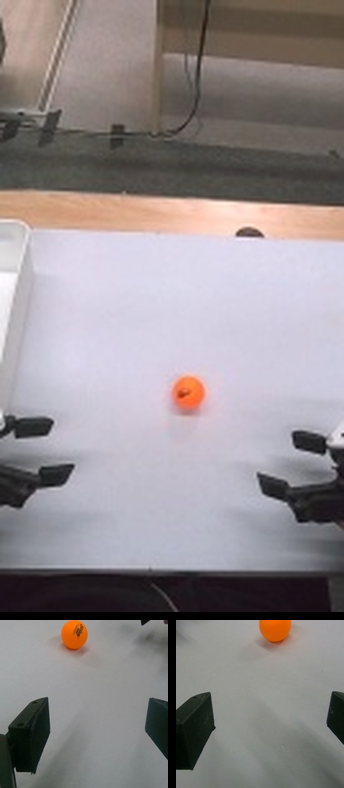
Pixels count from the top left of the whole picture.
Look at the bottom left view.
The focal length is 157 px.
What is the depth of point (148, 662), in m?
0.275
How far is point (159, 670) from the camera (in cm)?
26.5
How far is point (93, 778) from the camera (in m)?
0.137
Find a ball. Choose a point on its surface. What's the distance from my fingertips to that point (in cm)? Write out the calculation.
Where the fingertips would meet: at (96, 709), depth: about 11.2 cm
Ball: at (73, 633), depth: about 21.7 cm
Forward = object depth - fingertip depth = 21.7 - 11.2 = 10.5 cm
Right of the fingertips: about -2.2 cm
Down from the fingertips: about -10.4 cm
Straight-line distance = sqrt(forward^2 + right^2 + down^2) = sqrt(10.5^2 + (-2.2)^2 + (-10.4)^2) = 14.9 cm
